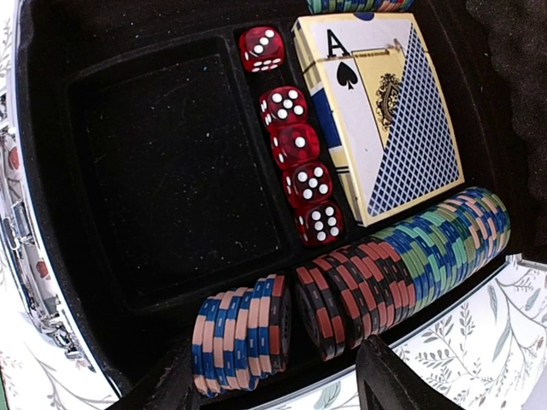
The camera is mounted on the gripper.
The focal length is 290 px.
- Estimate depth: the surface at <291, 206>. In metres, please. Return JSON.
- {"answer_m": 0.121}
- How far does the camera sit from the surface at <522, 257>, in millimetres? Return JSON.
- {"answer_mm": 119}
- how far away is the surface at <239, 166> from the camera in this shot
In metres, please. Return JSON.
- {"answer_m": 0.120}
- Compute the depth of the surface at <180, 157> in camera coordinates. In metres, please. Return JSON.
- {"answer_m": 0.115}
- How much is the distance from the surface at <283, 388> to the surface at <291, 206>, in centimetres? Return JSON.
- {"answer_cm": 7.5}
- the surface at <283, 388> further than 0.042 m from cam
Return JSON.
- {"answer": true}
